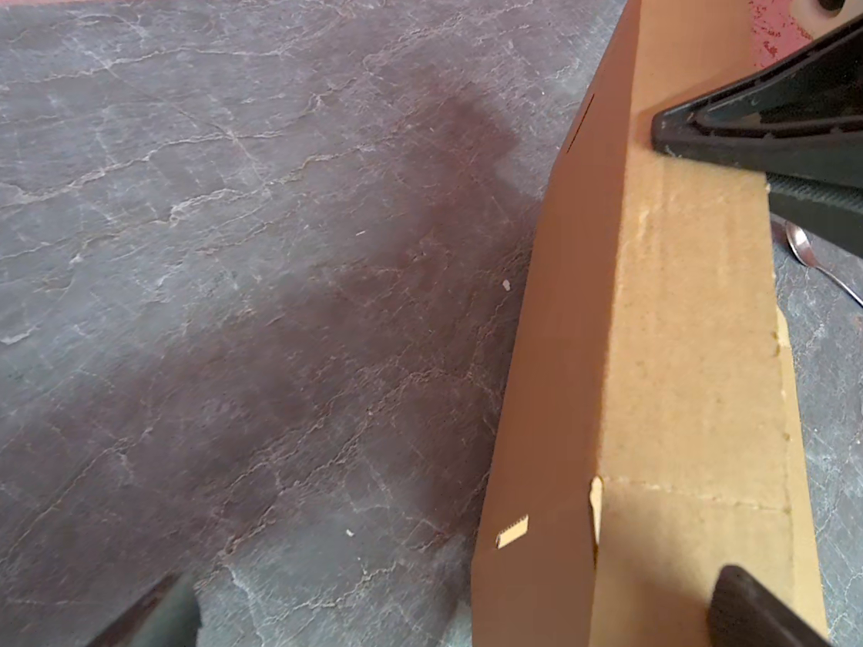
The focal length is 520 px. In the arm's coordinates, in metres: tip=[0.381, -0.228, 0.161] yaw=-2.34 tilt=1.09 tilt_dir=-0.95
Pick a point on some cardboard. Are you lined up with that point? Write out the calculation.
Cardboard: at (650, 465)
Spot straight below the gripper: (327, 646)
Offset right in the picture ≈ 0.045 m
Offset up in the picture ≈ 0.025 m
Picture right, in the arm's axes = (cos(yaw), sin(yaw)) = (cos(-2.34), sin(-2.34)) = (-0.696, -0.718)
Picture up, in the arm's axes = (-sin(yaw), cos(yaw)) = (0.718, -0.696)
Move = offset right × picture right + offset up × picture up = 0.045 × (-0.696, -0.718) + 0.025 × (0.718, -0.696) = (-0.013, -0.050) m
Goal = tip + move = (0.381, -0.228) + (-0.013, -0.050) = (0.368, -0.278) m
Distance to move = √((-0.013)² + (-0.050)²) = 0.052 m
Lined up (within 0.02 m)? 0.052 ≥ 0.02, so no
